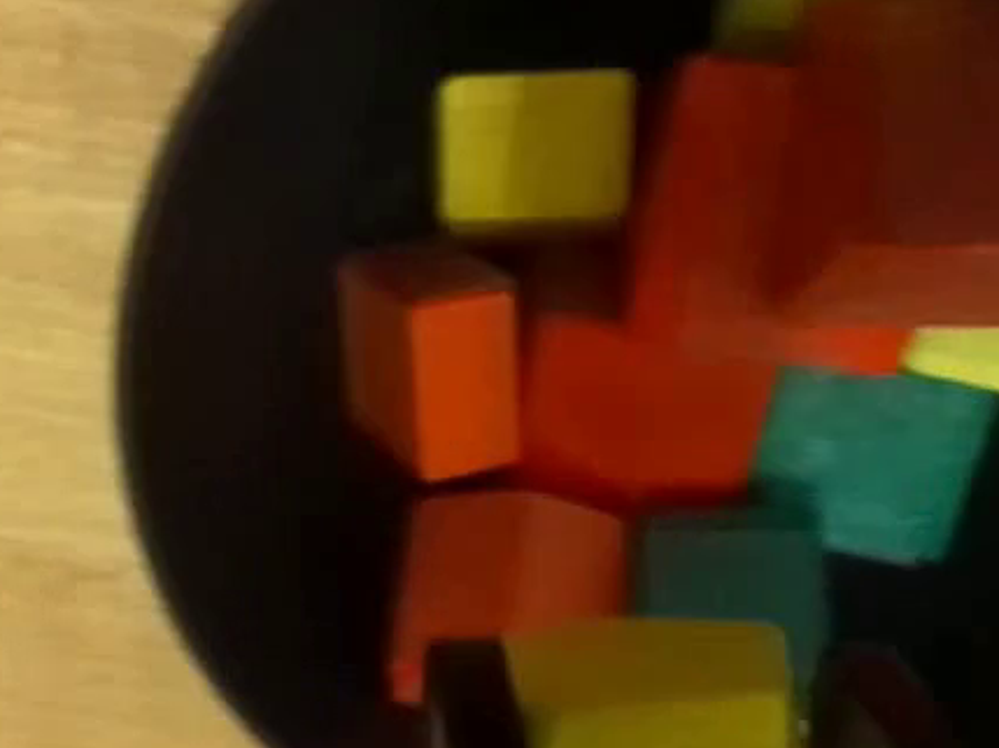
In the photo, is the green block located at 879,460 further right or further left than the small yellow block located at 532,147?

Right

As seen in the frame, should the small yellow block located at 532,147 be carried up or down to reach the green block located at 879,460?

Down

To get to the large red block located at 972,140, must the small yellow block located at 532,147 move right or left in the picture?

Right

Based on the photo, is the small yellow block located at 532,147 narrow enough to grip with fingers that open to 0.044 meters?

Yes

